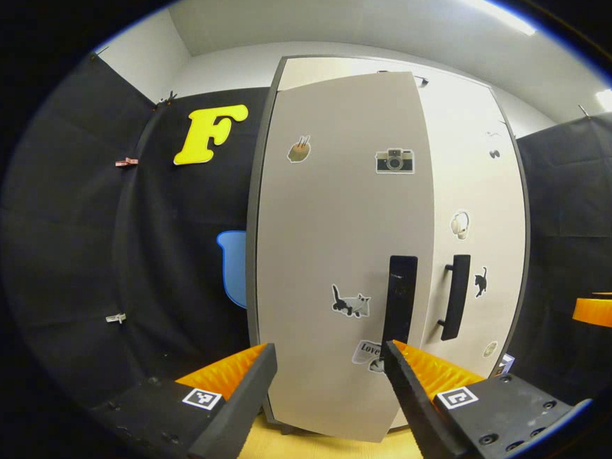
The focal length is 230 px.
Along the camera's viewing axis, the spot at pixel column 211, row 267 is 747 mm out.
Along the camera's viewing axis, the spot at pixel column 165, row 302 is 711 mm out.
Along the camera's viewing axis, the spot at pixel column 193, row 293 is 729 mm out.
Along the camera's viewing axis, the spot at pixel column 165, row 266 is 728 mm out.
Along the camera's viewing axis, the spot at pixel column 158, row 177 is 766 mm out.
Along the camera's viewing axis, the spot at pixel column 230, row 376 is 89 mm out.
